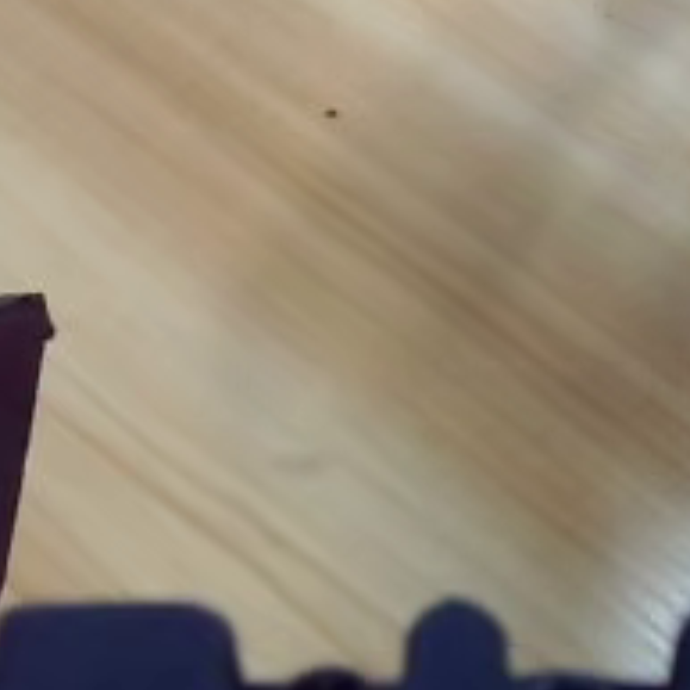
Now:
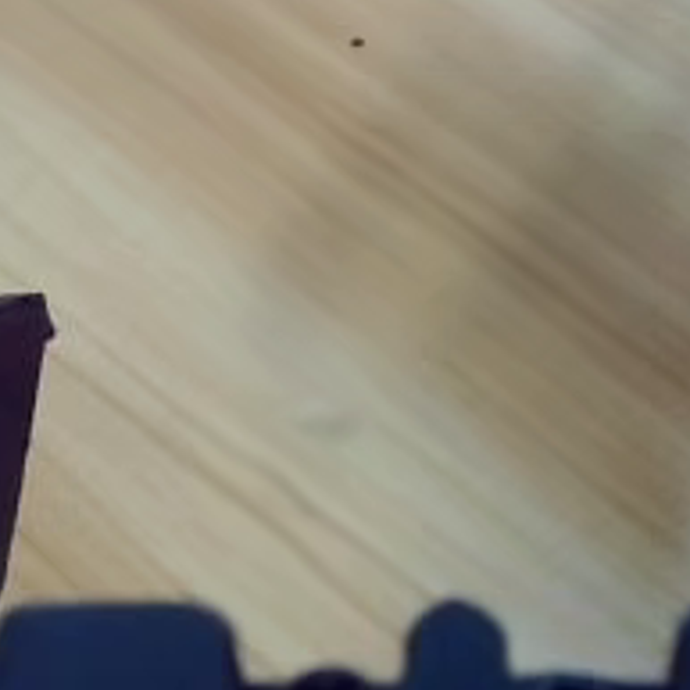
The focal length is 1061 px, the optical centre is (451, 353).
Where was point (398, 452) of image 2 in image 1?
[362, 487]
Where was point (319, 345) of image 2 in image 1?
[289, 387]
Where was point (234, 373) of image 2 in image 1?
[207, 413]
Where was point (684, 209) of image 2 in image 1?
[624, 269]
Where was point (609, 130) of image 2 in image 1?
[557, 197]
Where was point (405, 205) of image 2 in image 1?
[372, 260]
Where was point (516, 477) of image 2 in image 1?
[471, 510]
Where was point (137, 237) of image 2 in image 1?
[117, 285]
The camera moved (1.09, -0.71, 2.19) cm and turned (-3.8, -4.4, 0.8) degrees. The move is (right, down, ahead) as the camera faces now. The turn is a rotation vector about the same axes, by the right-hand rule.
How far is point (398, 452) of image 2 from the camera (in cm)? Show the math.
Same point in image 1: (362, 487)
Lens distortion: small
Without the rotation = (362, 487) rotated by (3.8, 4.4, -0.8) degrees = (445, 416)
Shift in x = 445 - 398 = 47 px
Pixels from centre = 445 - 451 = -6 px
Depth = (focal length * move right - pixels from centre * move ahead) / shift = (1061 * 1.09 - (-6) * 2.19) / 47 = (1156.49 - (-13.14)) / 47 = 1169.63 / 47 = 24.9 cm
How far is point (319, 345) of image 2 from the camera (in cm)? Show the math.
Same point in image 1: (289, 387)
Lens distortion: small
Without the rotation = (289, 387) rotated by (3.8, 4.4, -0.8) degrees = (372, 318)
Shift in x = 372 - 319 = 53 px
Pixels from centre = 372 - 451 = -79 px
Depth = (focal length * move right - pixels from centre * move ahead) / shift = (1061 * 1.09 - (-79) * 2.19) / 53 = (1156.49 - (-173.01)) / 53 = 1329.5 / 53 = 25.1 cm
